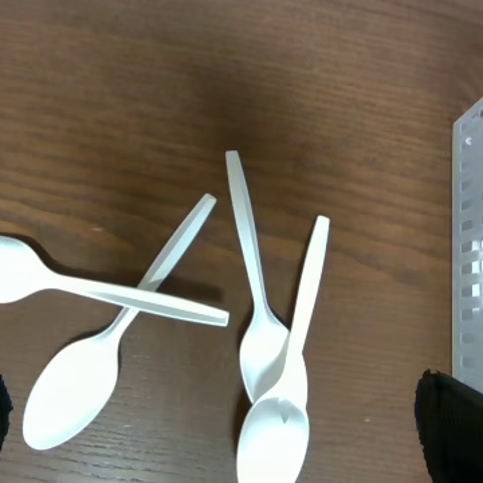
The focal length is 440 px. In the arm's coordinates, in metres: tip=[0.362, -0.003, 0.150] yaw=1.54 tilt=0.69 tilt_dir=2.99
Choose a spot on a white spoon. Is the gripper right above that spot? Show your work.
White spoon: pixel (74, 387)
Going straight down, the gripper lands at: (178, 363)
Offset right in the picture ≈ -0.056 m
Offset up in the picture ≈ -0.013 m
Picture right, in the arm's axes = (cos(yaw), sin(yaw)) = (cos(1.54), sin(1.54)) = (0.031, 1.000)
Picture up, in the arm's axes = (-sin(yaw), cos(yaw)) = (-1.000, 0.031)
Move = offset right * picture right + offset up * picture up = -0.056 * (0.031, 1.000) + (-0.013) * (-1.000, 0.031) = (0.011, -0.056) m
Target = tip + move = (0.362, -0.003) + (0.011, -0.056) = (0.373, -0.059) m
Length of the move = sqrt(0.011^2 + (-0.056)^2) = 0.057 m
Lined up (within 0.02 m)? 0.057 >= 0.02, so no
